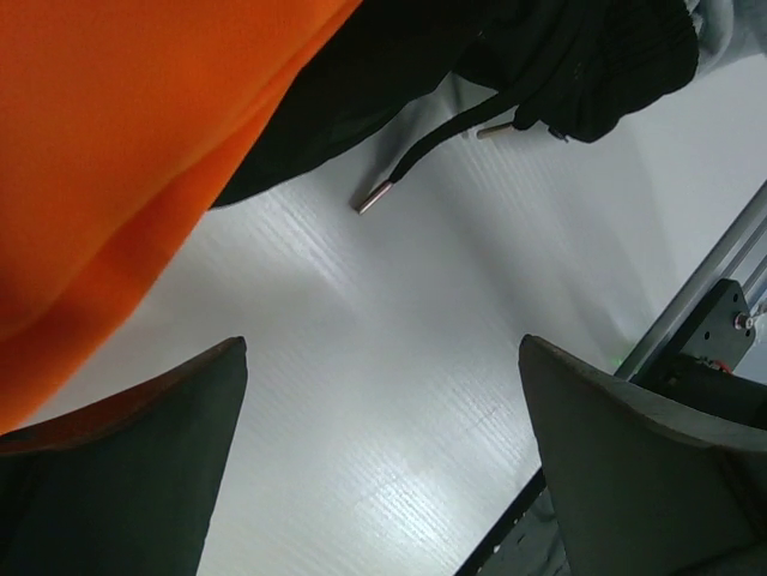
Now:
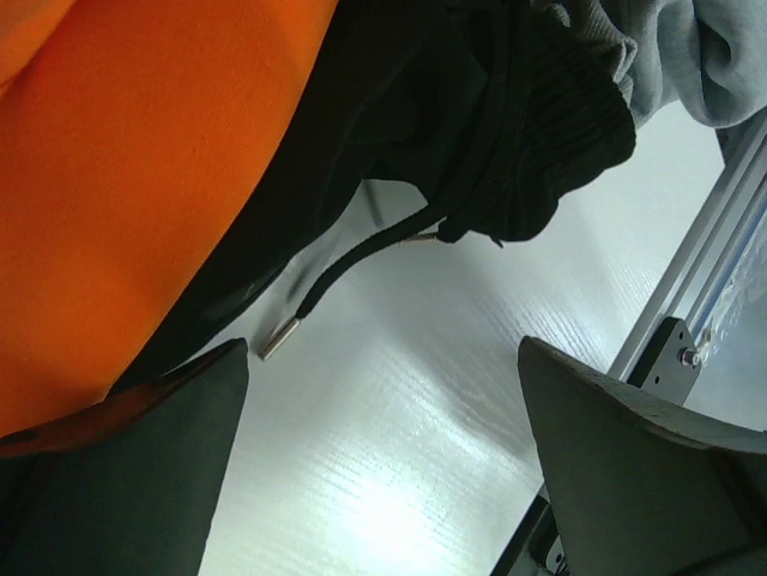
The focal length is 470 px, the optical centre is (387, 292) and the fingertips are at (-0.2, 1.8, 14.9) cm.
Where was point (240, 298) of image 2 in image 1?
[356, 126]
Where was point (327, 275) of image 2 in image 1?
[418, 147]
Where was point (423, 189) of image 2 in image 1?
[507, 72]
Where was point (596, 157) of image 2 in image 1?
[658, 72]
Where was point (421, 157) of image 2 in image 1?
[513, 38]
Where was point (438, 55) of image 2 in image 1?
out of view
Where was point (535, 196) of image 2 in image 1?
[601, 102]
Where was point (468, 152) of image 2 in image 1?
[547, 46]
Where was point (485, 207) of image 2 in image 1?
[556, 99]
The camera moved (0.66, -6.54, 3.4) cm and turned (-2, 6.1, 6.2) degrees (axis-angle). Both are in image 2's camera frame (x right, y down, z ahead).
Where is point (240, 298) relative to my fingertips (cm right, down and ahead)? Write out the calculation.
Match in image 1: (356, 126)
Lens distortion: small
With the camera's turn undone = (356, 126) rotated by (2, -6.1, -6.2) degrees = (285, 112)
Parallax in y = 112 - 298 = -186 px
Pixels from centre = 112 - 292 = -180 px
Depth = (focal length * move down - pixels from centre * move ahead) / parallax = (470 * (-6.54) - (-180) * 3.4) / (-186) = (-3073.8 - (-612)) / (-186) = -2461.8 / (-186) = 13.2 cm
Right of the camera = (x - centre x) * depth / focal length = (240 - 387) * 13.2 / 470 = -4.1 cm
Down from the camera = (y - centre y) * depth / focal length = (298 - 292) * 13.2 / 470 = 0.2 cm
Offset = (right, down, depth) - fingertips = (-4.1, 0.2, 13.2) - (-0.2, 1.8, 14.9) = (-3.9, -1.6, -1.7) cm
Between the fingers? no
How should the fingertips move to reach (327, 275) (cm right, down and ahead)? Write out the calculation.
Match in image 1: (418, 147)
Lens distortion: small
With the camera's turn undone = (418, 147) rotated by (2, -6.1, -6.2) degrees = (351, 129)
Parallax in y = 129 - 275 = -146 px
Pixels from centre = 129 - 292 = -163 px
Depth = (focal length * move down - pixels from centre * move ahead) / parallax = (470 * (-6.54) - (-163) * 3.4) / (-146) = (-3073.8 - (-554.2)) / (-146) = -2519.6 / (-146) = 17.3 cm
Right of the camera = (x - centre x) * depth / focal length = (327 - 387) * 17.3 / 470 = -2.2 cm
Down from the camera = (y - centre y) * depth / focal length = (275 - 292) * 17.3 / 470 = -0.6 cm
Offset = (right, down, depth) - fingertips = (-2.2, -0.6, 17.3) - (-0.2, 1.8, 14.9) = (-2.0, -2.4, 2.4) cm
Between the fingers? no
